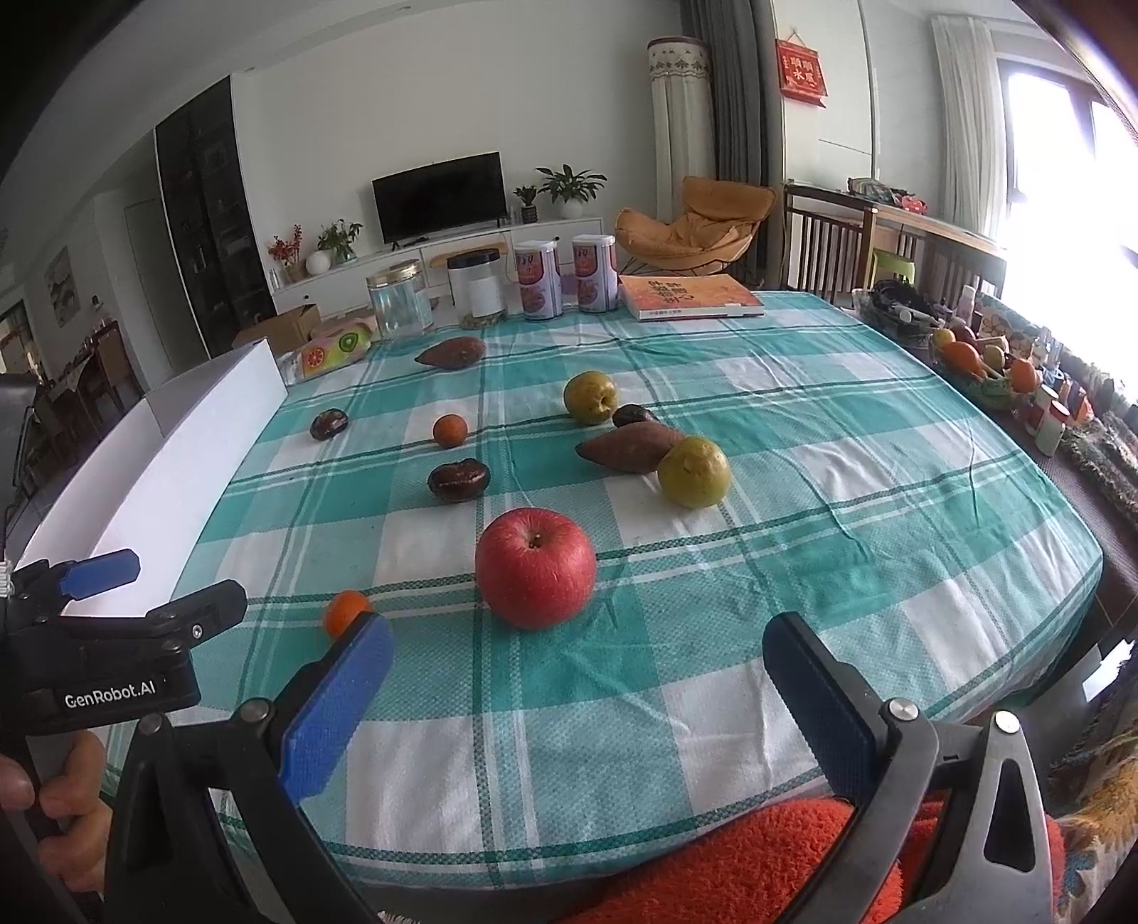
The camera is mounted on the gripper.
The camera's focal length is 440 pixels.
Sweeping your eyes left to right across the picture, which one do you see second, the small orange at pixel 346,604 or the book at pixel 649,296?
The book.

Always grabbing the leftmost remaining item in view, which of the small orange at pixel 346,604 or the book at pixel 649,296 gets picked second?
The book.

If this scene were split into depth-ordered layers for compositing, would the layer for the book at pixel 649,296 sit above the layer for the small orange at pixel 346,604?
No.

